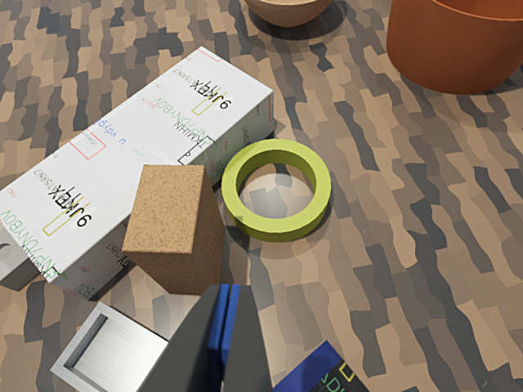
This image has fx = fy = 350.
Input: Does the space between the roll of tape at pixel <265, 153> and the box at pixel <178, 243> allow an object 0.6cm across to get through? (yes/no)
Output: yes
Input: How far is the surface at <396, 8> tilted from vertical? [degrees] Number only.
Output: 2
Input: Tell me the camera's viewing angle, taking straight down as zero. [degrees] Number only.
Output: 29
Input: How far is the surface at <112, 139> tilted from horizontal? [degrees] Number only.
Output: 0
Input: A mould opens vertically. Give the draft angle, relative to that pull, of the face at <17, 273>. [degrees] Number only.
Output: 1
